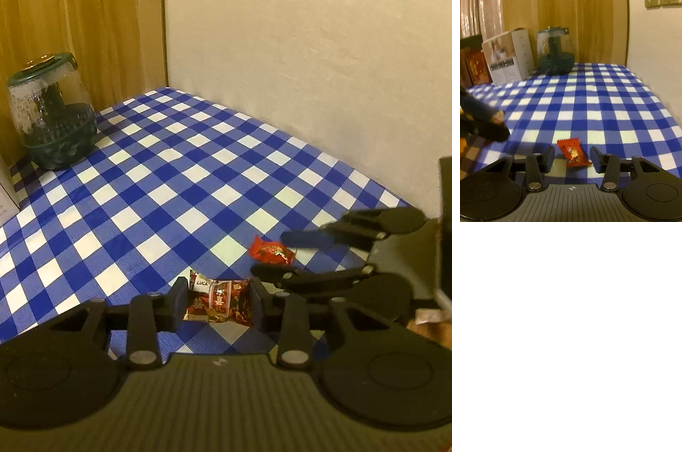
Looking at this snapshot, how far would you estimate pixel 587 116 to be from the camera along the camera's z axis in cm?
23.7

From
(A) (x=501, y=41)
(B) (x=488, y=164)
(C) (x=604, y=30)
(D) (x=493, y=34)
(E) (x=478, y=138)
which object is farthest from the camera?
(D) (x=493, y=34)

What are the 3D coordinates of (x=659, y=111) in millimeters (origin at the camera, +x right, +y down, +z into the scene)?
(191, -1, 230)

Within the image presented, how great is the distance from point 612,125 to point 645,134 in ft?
0.202

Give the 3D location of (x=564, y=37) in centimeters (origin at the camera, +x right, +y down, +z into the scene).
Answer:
(-2.2, -22.8, 34.9)

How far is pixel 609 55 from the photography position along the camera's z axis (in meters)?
0.478

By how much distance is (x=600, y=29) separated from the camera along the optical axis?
415 mm

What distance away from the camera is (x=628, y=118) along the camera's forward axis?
0.225 m

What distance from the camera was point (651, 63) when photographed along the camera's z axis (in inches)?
11.59

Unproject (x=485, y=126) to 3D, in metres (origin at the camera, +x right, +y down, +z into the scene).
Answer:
(-0.075, 0.012, 0.093)

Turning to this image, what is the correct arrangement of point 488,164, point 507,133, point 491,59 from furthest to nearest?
point 491,59 → point 488,164 → point 507,133

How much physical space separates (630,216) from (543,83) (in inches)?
14.89

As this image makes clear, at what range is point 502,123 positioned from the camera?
123 mm

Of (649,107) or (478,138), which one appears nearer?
(478,138)

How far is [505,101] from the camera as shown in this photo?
31.1cm

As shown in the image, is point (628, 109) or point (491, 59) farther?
point (491, 59)

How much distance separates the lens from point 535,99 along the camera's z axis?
0.997 feet

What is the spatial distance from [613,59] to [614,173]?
1.692 ft

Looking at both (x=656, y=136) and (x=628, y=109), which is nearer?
(x=656, y=136)

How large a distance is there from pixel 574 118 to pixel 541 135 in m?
0.069

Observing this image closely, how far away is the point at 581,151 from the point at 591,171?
0.030 m

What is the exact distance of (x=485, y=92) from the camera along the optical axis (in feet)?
1.267

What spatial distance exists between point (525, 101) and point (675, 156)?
1.091ft
